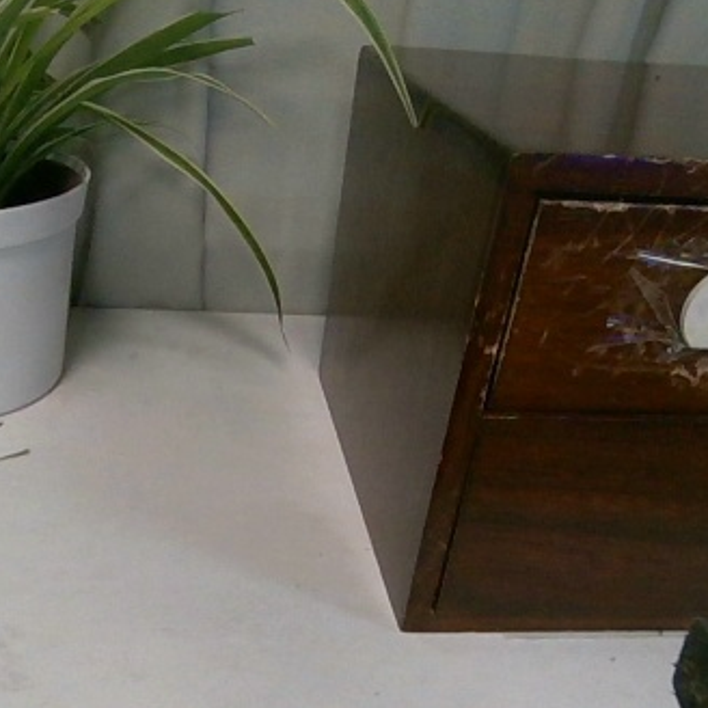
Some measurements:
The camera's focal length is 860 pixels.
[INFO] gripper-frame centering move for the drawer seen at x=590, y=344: Right 118 millimeters / down 40 millimeters
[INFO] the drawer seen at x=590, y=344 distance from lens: 305 millimeters
